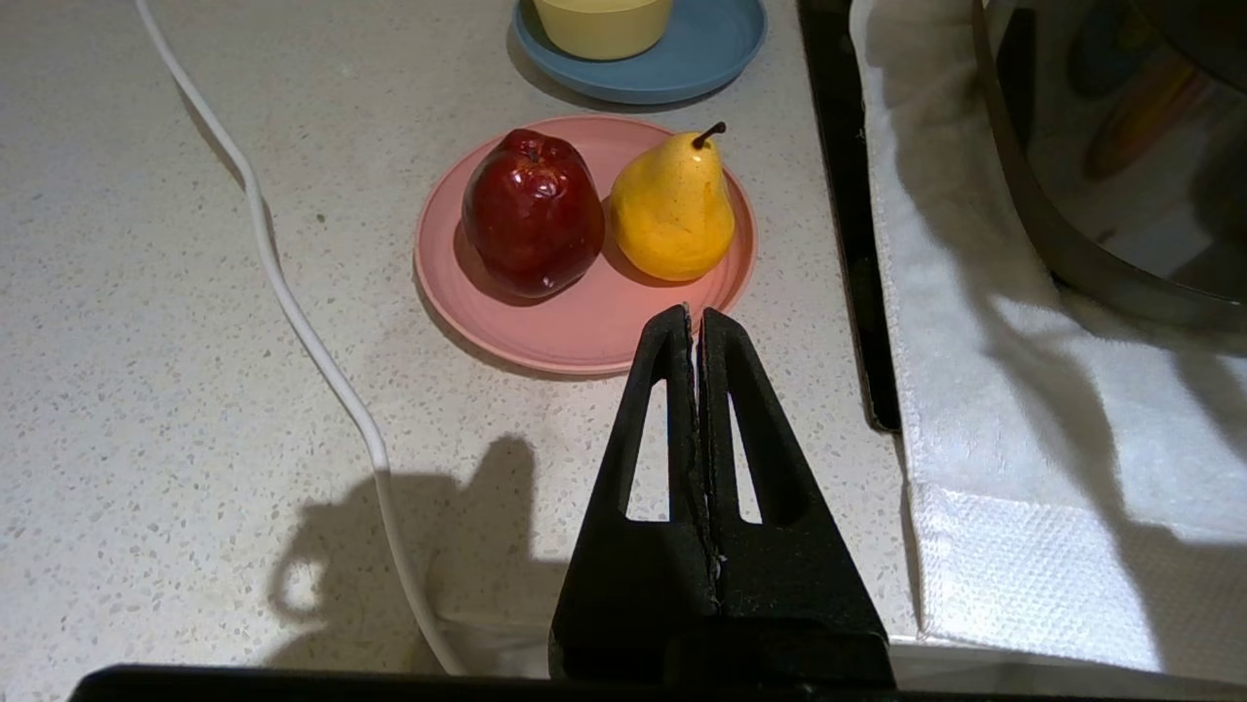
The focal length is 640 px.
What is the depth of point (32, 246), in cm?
39.7
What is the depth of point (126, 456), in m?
0.326
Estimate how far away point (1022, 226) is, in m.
0.402
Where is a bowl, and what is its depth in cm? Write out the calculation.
Location: (604, 30)
Opposite edges: (545, 30), (665, 30)
Apparent size = 665 − 545 = 120 px
Physical size ≈ 9.3 cm
Depth = focal length × physical size ÷ apparent size = 640 × 9.3 ÷ 120 = 49.6 cm
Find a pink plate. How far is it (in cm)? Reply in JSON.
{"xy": [569, 334], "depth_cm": 36.3}
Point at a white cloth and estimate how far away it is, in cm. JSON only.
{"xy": [1076, 427], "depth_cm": 33.1}
